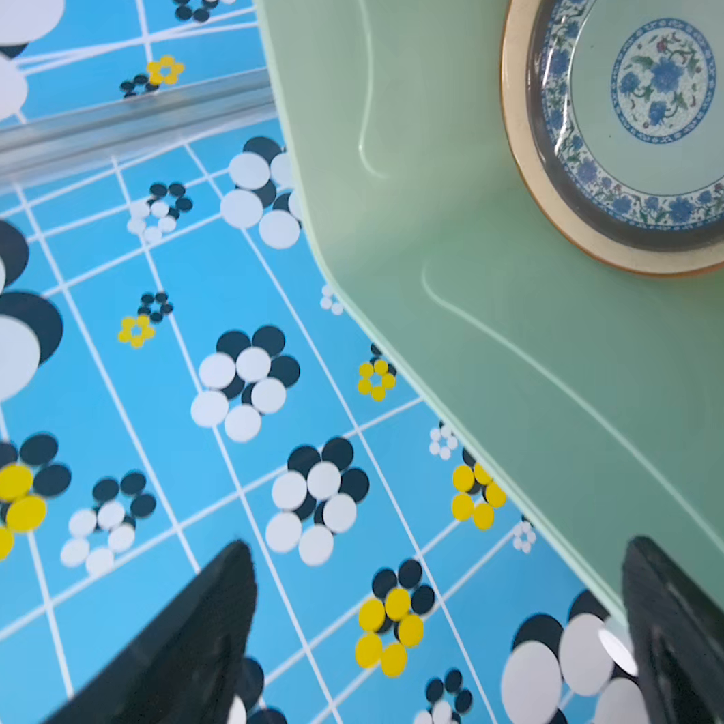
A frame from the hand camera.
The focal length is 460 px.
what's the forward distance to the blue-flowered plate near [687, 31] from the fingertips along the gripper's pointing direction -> About 17 centimeters.
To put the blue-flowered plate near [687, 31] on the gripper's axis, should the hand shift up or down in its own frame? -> Up.
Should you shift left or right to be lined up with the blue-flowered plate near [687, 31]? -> Right.
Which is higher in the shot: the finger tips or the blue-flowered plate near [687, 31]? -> The blue-flowered plate near [687, 31].
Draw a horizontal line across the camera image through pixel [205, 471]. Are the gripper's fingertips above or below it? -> Below.
